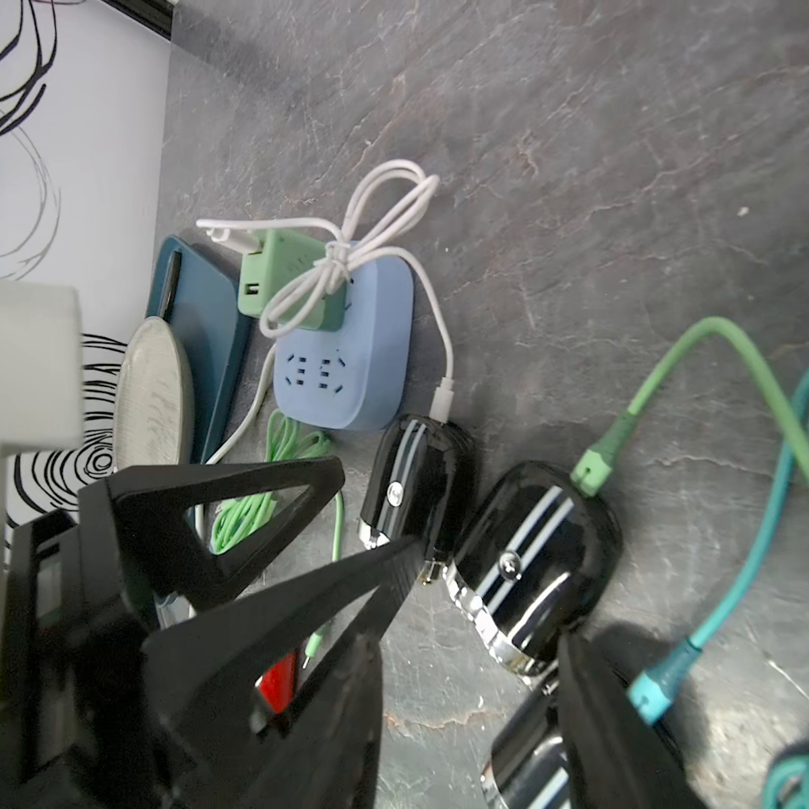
the black shaver at (538, 554) width: 5.4 centimetres
farther item, the black shaver at (538, 554) vs the green charger: the green charger
line length the blue power block at (341, 372) to the green charger at (291, 251): 6.2 centimetres
